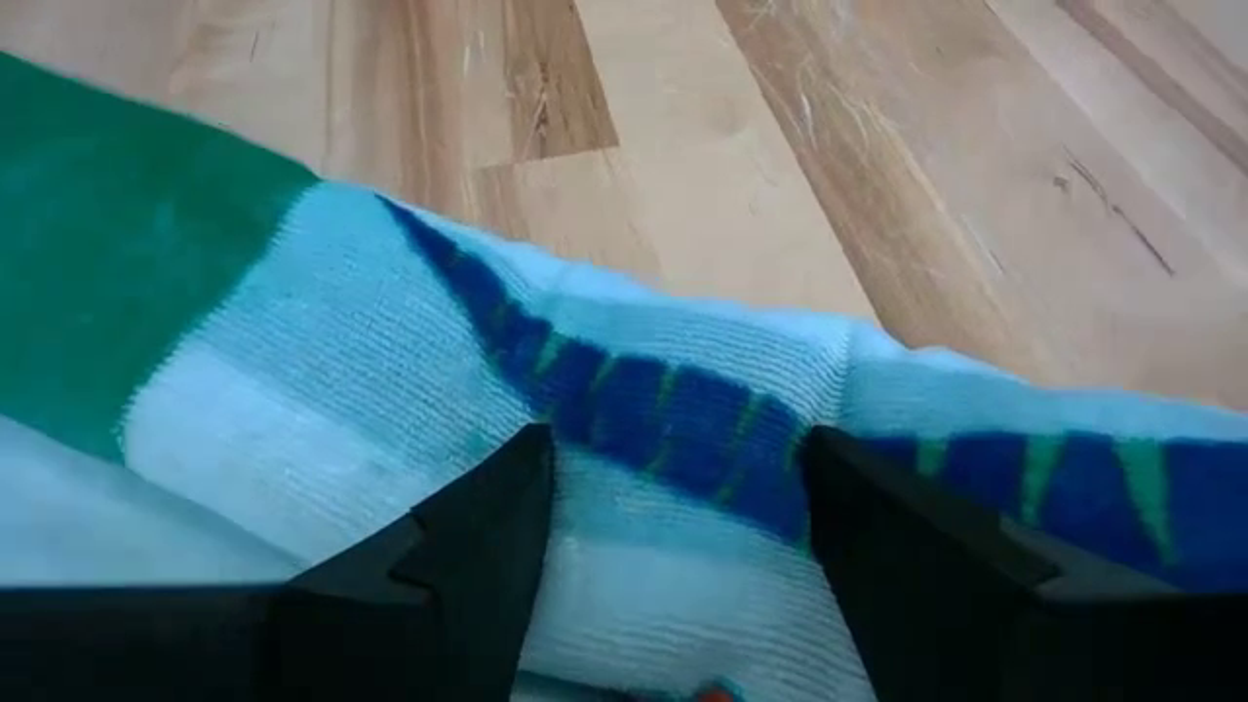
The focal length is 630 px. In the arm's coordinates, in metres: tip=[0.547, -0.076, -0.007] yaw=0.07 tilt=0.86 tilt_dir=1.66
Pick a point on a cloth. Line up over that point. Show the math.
Cloth: pixel (283, 348)
Spot straight below the gripper: (687, 466)
Error right in the picture: about -0.077 m
Error up in the picture: about 0.023 m
Picture right, in the arm's axes = (cos(yaw), sin(yaw)) = (cos(0.07), sin(0.07)) = (0.998, 0.070)
Picture up, in the arm's axes = (-sin(yaw), cos(yaw)) = (-0.070, 0.998)
Move = error right * picture right + error up * picture up = -0.077 * (0.998, 0.070) + 0.023 * (-0.070, 0.998) = (-0.078, 0.018) m
Target = tip + move = (0.547, -0.076) + (-0.078, 0.018) = (0.469, -0.058) m
Distance to move = sqrt((-0.078)^2 + 0.018^2) = 0.080 m
Already lined up (within 0.02 m)? 0.080 >= 0.02, so no
